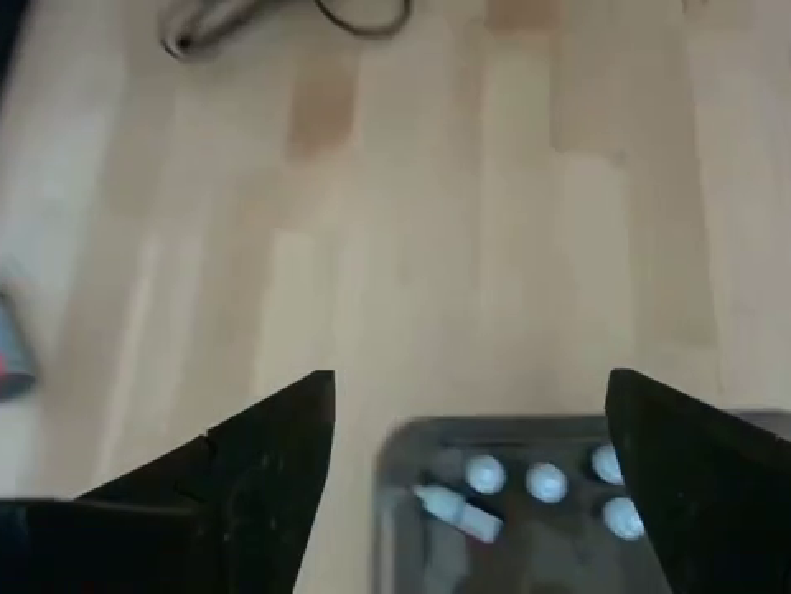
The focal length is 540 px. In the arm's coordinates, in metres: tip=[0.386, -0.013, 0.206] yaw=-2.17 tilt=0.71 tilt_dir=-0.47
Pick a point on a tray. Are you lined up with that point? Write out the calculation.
Tray: pixel (407, 452)
Where the gripper would land, going straight down: (485, 459)
Gap right in the image ≈ -0.044 m
Gap up in the image ≈ 0.005 m
Image right, in the arm's axes = (cos(yaw), sin(yaw)) = (cos(-2.17), sin(-2.17)) = (-0.564, -0.826)
Image up, in the arm's axes = (-sin(yaw), cos(yaw)) = (0.826, -0.564)
Move = gap right × image right + gap up × image up = -0.044 × (-0.564, -0.826) + 0.005 × (0.826, -0.564) = (0.029, 0.034) m
Target = tip + move = (0.386, -0.013) + (0.029, 0.034) = (0.415, 0.021) m
Length of the move = √(0.029² + 0.034²) = 0.045 m
Lined up (within 0.02 m)? 0.045 ≥ 0.02, so no
